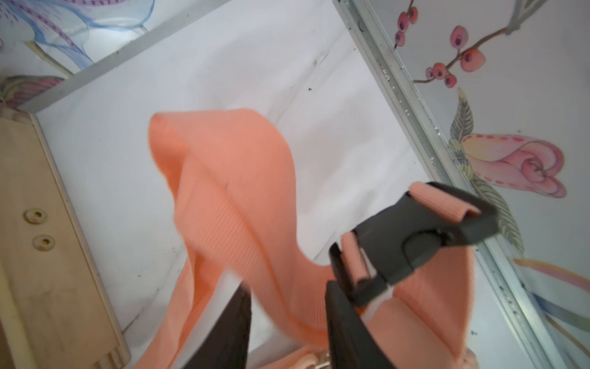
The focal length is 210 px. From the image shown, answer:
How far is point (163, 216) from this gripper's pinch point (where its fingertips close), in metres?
0.136

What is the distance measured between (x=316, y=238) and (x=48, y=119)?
0.892ft

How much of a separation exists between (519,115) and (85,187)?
1.134ft

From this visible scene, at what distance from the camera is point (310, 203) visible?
0.164 m

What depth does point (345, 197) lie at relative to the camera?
16.1 centimetres

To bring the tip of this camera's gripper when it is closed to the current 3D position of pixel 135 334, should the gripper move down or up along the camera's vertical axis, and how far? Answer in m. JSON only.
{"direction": "down", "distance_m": 0.069}

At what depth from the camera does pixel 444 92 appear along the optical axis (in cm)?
18.6

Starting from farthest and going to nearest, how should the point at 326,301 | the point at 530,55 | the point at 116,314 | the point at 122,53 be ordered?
1. the point at 122,53
2. the point at 116,314
3. the point at 530,55
4. the point at 326,301

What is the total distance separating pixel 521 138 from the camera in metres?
0.144

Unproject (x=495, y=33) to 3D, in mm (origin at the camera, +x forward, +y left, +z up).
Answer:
(132, -133, 86)

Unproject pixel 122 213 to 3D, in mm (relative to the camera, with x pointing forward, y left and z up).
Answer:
(180, 145, -30)

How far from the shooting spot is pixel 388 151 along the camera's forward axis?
16.2 centimetres

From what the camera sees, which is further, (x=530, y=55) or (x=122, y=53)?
(x=122, y=53)

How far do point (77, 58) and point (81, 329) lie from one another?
0.787 feet

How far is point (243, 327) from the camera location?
79 mm

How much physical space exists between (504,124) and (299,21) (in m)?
0.176

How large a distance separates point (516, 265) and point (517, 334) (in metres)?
0.069

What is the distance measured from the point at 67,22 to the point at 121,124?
0.107 meters

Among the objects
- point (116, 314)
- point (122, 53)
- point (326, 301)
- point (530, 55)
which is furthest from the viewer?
point (122, 53)

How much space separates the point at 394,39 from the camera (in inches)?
8.44

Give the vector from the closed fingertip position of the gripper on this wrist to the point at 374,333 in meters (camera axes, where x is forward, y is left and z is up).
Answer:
(0.017, -0.046, -0.029)

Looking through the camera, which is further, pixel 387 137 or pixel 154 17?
pixel 154 17

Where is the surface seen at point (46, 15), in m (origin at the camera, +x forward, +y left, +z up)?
(0.185, 0.217, 0.135)

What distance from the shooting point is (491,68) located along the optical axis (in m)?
0.143

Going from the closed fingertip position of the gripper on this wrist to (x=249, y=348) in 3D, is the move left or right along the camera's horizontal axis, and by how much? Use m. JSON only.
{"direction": "left", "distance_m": 0.030}

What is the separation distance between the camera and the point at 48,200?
0.565ft
